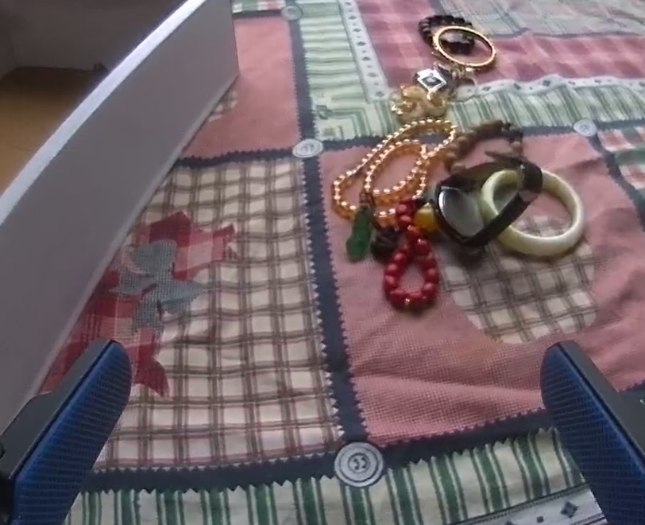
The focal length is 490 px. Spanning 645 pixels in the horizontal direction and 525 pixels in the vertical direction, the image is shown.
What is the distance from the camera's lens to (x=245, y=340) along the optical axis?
0.906 ft

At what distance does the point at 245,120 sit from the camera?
39.4cm

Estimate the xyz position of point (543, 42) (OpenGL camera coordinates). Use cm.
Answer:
(24.7, 23.8, -46.5)

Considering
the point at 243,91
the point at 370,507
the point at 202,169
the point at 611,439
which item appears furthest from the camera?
the point at 243,91

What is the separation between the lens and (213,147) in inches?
14.77

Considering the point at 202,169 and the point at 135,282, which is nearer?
the point at 135,282

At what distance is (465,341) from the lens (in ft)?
0.885

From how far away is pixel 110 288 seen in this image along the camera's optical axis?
29.4 cm

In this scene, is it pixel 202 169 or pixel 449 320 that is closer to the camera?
pixel 449 320

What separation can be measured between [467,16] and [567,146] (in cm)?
23.8

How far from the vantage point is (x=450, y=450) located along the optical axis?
9.06 inches

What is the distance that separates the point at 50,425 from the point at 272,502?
0.539 ft

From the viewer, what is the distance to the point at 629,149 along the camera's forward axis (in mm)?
362

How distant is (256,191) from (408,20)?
0.301m

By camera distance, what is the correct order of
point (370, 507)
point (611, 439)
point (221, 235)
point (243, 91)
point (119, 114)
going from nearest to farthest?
point (611, 439)
point (370, 507)
point (119, 114)
point (221, 235)
point (243, 91)

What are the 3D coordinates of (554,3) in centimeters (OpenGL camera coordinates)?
(31.0, 33.4, -53.1)

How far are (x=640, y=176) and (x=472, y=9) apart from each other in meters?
0.299

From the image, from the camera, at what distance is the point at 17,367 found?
0.232 metres

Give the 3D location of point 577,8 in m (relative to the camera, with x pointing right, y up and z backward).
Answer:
(0.342, 0.328, -0.524)

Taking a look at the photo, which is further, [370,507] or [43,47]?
[43,47]

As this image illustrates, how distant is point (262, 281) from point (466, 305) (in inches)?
4.91

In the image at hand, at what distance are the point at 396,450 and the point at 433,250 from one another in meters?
0.135

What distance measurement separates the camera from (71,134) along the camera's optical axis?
240 mm
